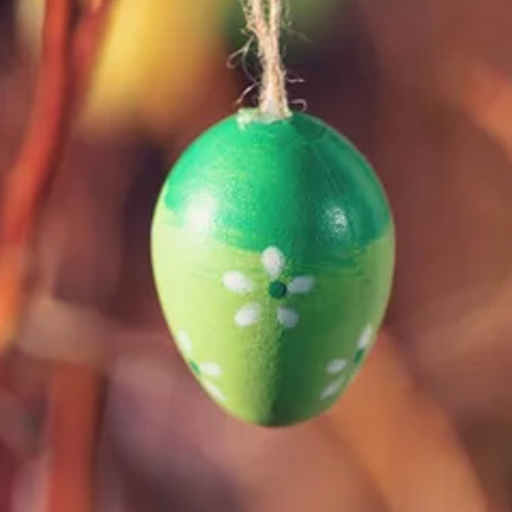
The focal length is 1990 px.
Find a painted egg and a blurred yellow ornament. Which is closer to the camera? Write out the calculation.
Painted egg: at (274, 263), depth ~ 24.1 cm
Blurred yellow ornament: at (140, 11), depth ~ 36.3 cm
Compare the depths: 24.1 < 36.3
Closer: painted egg
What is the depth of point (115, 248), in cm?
49.0
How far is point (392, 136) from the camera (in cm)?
51.0
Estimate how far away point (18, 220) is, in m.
0.288
